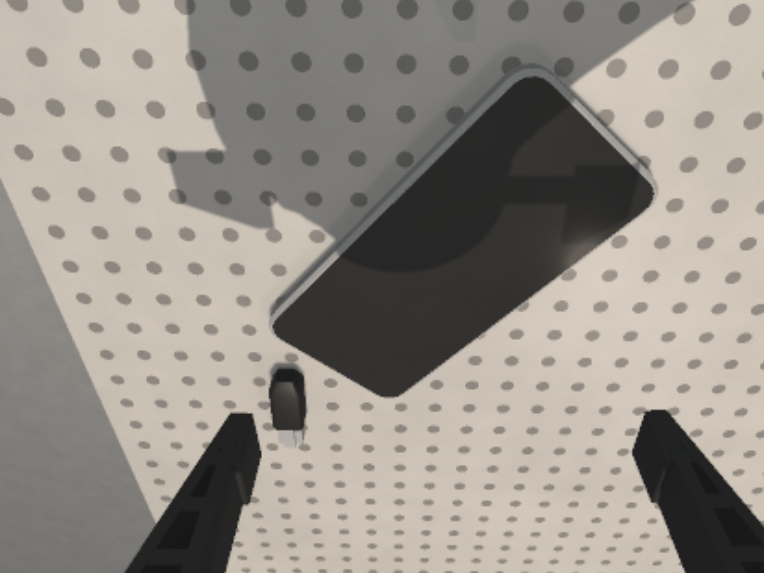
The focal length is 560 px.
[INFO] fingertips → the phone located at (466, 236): 8.2 centimeters
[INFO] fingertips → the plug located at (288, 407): 13.0 centimeters
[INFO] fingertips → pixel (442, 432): 15.0 centimeters
